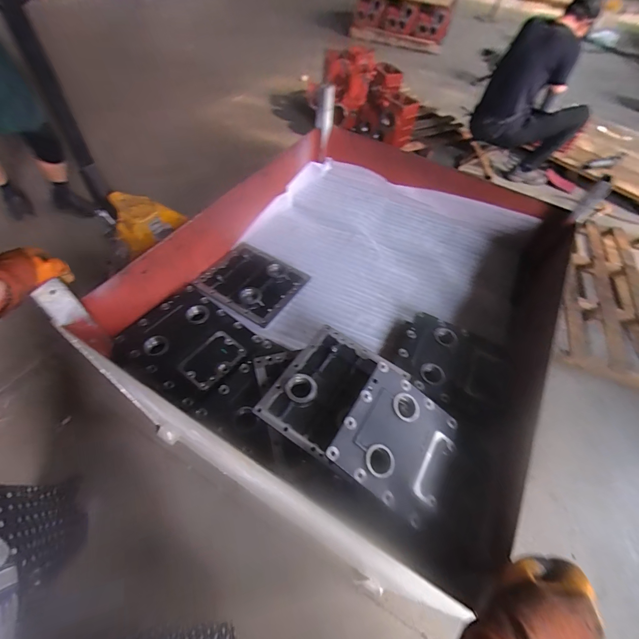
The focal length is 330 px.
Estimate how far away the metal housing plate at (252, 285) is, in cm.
90.9
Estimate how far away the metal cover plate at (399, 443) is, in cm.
60.0
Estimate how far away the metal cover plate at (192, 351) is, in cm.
73.7
